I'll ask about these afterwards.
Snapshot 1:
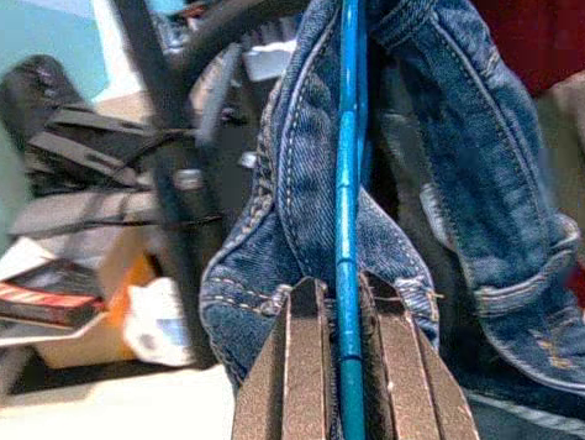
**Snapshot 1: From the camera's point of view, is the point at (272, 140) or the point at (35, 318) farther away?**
the point at (35, 318)

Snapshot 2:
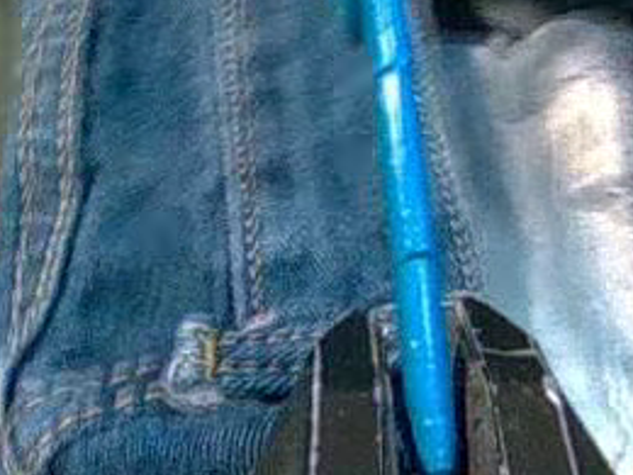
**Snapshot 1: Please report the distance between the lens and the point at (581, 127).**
roughly 30.2 centimetres

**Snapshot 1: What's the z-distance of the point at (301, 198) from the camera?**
roughly 13.1 centimetres

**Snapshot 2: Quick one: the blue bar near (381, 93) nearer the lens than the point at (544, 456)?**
nope

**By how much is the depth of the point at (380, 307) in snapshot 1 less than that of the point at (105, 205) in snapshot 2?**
8.2 centimetres

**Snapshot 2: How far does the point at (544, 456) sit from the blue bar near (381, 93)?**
roughly 5.0 centimetres

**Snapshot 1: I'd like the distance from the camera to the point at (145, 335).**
roughly 106.0 centimetres

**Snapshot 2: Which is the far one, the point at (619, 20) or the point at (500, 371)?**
the point at (619, 20)

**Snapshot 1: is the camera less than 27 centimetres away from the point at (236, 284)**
yep

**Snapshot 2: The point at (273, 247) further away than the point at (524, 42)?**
nope

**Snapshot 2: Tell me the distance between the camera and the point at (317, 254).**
roughly 15.0 centimetres

